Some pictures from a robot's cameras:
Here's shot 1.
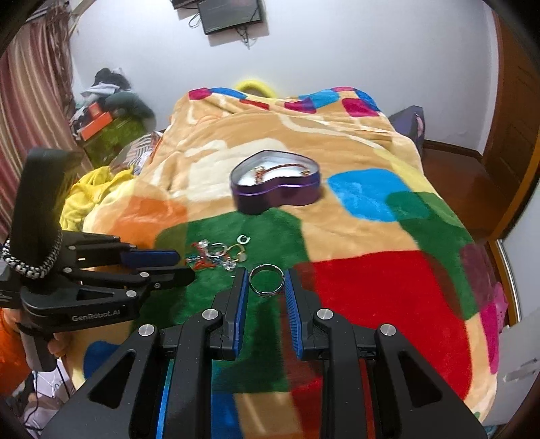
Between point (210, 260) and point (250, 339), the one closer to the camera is point (250, 339).
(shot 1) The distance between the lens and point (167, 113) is 145.9 centimetres.
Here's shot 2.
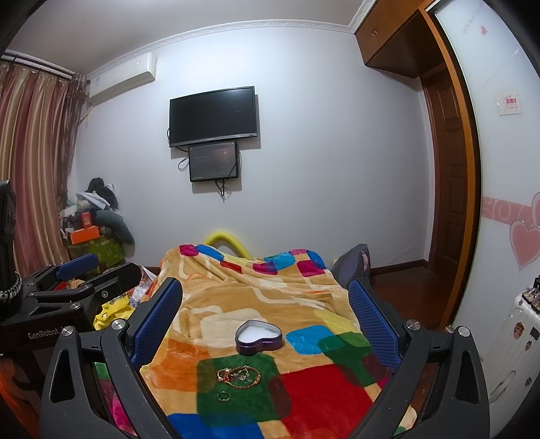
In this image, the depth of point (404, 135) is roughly 153.1 centimetres.
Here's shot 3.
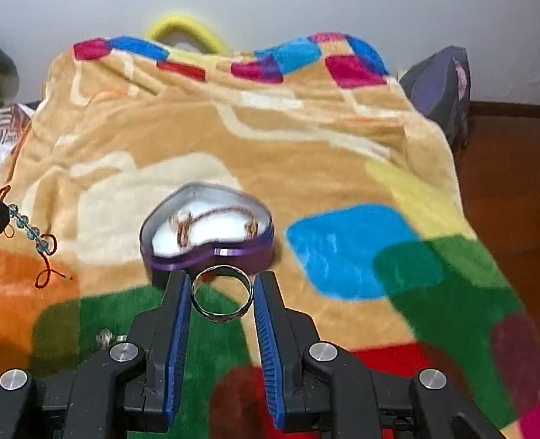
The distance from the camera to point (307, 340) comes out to 9.1 centimetres.
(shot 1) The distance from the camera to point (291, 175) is 23.8 centimetres.
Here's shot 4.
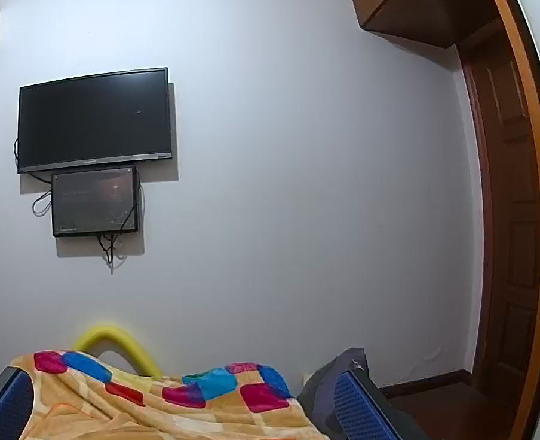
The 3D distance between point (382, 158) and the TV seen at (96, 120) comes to 140.9 centimetres.
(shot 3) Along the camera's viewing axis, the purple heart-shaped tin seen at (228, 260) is 25.6 centimetres out.
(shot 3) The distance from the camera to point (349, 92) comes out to 65.6 centimetres.
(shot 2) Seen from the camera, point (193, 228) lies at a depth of 171.2 centimetres.
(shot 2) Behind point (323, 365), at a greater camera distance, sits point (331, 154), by 127.0 centimetres.
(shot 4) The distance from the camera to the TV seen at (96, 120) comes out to 147.6 centimetres.
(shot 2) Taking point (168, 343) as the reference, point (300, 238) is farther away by 135.8 centimetres.
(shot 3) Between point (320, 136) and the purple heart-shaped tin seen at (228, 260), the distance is 24.1 centimetres.
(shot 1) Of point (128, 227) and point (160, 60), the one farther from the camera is point (160, 60).
